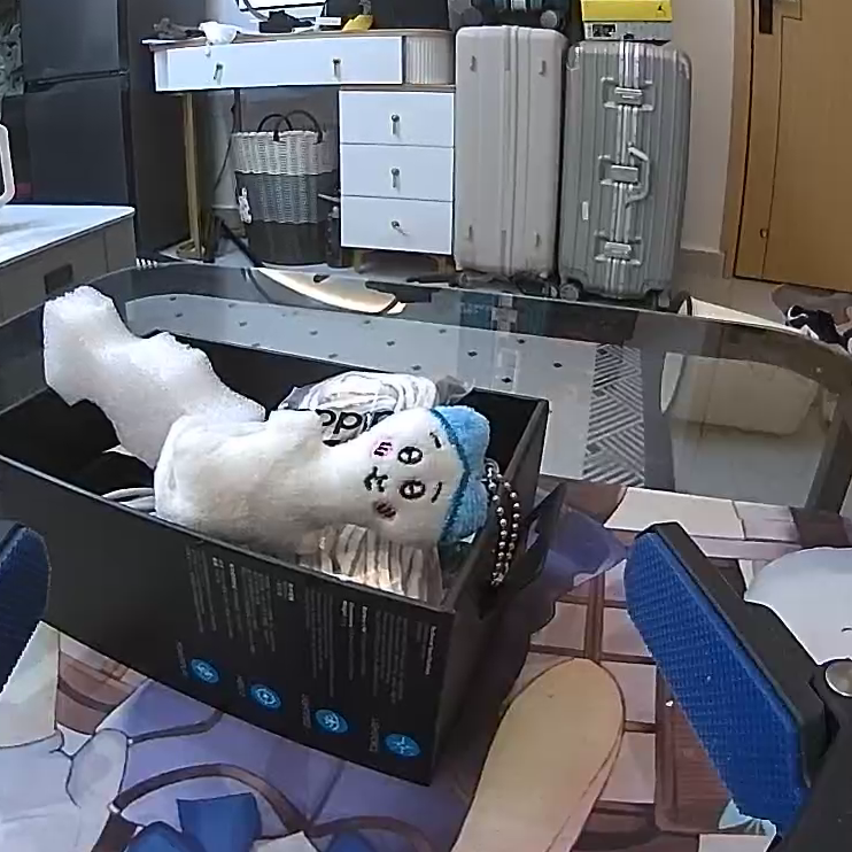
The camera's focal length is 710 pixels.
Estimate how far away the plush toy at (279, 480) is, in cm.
18.9
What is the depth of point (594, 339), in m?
0.533
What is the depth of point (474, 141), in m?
1.878
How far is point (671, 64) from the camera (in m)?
1.586
